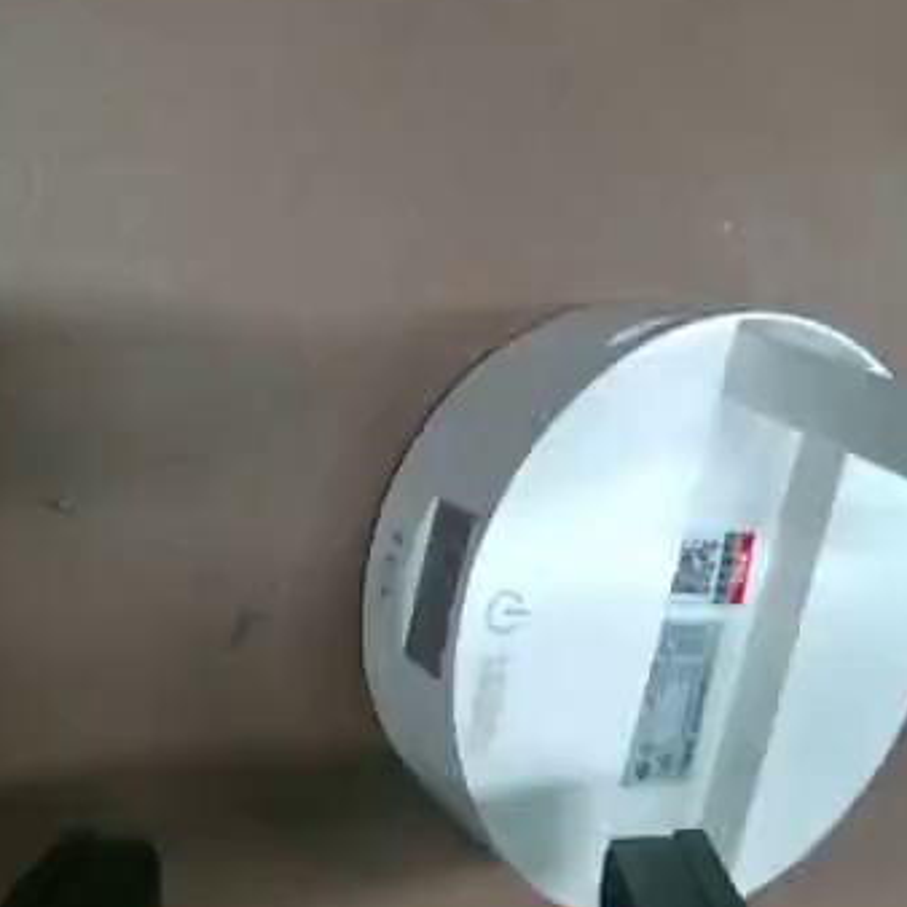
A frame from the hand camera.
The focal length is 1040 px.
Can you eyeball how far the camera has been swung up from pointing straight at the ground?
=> 29 degrees
